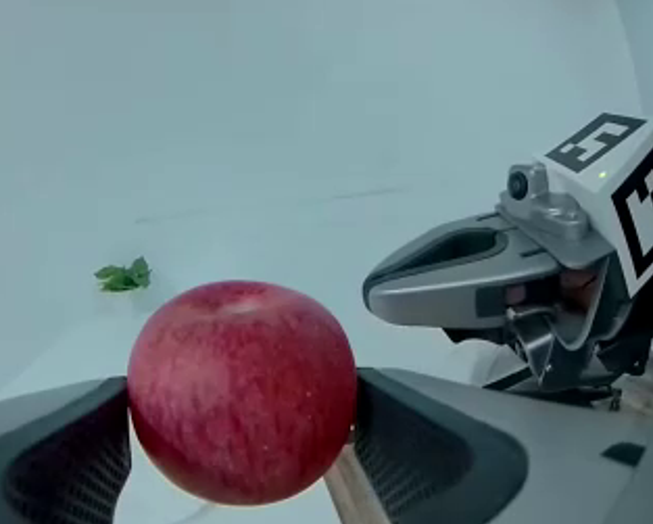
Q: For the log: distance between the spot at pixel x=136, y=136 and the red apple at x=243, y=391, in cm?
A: 108.9
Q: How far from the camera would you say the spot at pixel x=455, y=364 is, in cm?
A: 147.0
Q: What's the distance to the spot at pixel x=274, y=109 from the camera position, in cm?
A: 99.9
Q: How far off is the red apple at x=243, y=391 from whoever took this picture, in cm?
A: 6.9
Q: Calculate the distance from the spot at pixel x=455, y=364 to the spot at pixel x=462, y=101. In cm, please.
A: 114.0
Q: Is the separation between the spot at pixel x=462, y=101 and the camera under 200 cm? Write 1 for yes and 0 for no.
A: 1
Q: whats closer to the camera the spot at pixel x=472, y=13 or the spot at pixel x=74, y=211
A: spot at pixel x=74, y=211
